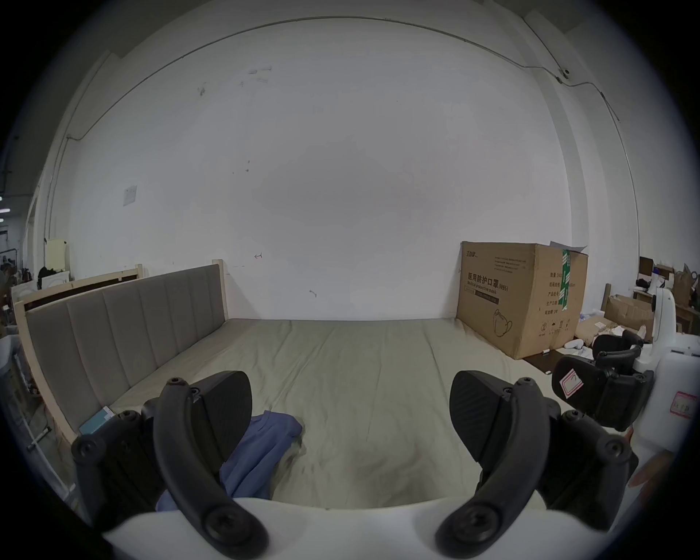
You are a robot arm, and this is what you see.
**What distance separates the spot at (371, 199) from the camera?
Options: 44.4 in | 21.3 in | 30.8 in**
44.4 in

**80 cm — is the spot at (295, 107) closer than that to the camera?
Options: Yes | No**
No

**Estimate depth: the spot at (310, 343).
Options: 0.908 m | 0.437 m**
0.908 m

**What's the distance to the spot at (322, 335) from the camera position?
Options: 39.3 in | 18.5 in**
39.3 in

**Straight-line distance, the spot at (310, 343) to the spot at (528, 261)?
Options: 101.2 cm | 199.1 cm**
101.2 cm

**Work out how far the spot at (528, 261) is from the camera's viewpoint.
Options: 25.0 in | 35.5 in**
25.0 in

